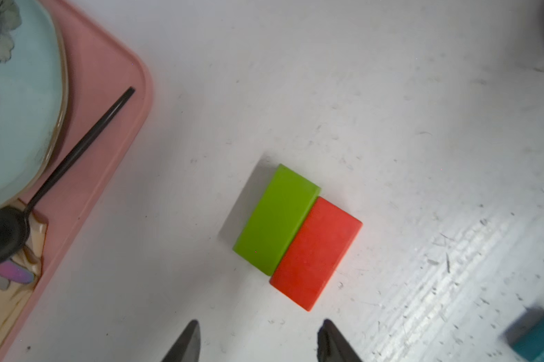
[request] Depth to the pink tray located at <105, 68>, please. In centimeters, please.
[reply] Looks like 20.7 centimeters.
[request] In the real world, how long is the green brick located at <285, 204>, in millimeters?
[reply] It's about 60 millimeters long.
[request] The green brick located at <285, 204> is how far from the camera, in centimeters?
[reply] Approximately 14.3 centimeters.
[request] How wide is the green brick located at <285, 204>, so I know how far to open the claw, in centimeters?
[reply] The green brick located at <285, 204>: about 2.9 centimeters.
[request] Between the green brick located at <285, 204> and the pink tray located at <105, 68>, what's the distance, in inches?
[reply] My estimate is 7.8 inches.
